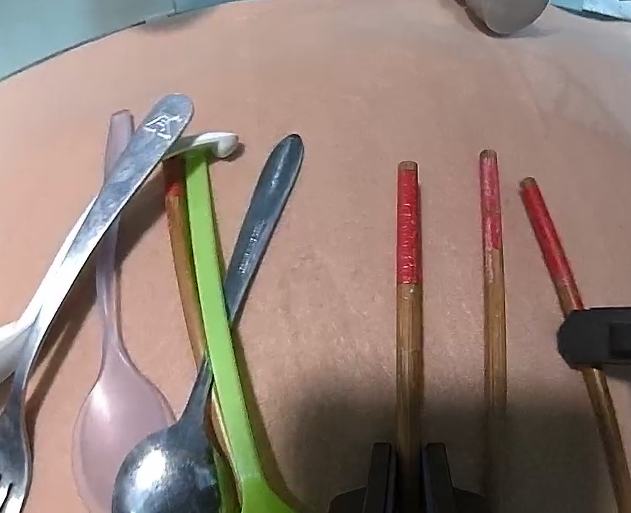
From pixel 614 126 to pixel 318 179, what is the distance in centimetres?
16.8

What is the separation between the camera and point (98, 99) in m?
0.187

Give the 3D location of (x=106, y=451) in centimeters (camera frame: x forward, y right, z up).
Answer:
(11.9, -6.9, -5.6)

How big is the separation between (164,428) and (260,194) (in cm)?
8.5

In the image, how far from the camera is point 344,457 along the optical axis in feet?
0.397

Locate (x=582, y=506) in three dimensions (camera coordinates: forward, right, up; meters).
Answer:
(0.112, 0.089, -0.083)

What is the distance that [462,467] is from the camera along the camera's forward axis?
0.120m

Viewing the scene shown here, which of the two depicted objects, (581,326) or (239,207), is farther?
(239,207)

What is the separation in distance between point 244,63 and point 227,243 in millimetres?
97

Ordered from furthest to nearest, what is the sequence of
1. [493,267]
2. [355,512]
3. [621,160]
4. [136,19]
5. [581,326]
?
[136,19] → [621,160] → [493,267] → [581,326] → [355,512]

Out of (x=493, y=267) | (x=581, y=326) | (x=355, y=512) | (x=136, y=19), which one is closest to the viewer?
(x=355, y=512)

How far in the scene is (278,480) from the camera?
0.385 feet

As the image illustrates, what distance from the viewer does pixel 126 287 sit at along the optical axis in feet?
0.471

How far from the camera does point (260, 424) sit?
125mm

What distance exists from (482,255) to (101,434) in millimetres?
145

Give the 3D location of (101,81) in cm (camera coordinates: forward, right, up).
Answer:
(19.3, -11.0, 9.1)

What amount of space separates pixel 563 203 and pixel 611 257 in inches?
1.25

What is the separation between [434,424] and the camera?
0.126 m

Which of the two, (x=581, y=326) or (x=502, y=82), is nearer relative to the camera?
(x=581, y=326)

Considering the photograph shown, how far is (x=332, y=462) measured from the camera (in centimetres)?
12.0

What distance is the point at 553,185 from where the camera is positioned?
172mm

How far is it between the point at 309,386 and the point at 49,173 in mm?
146

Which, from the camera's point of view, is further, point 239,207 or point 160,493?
point 239,207
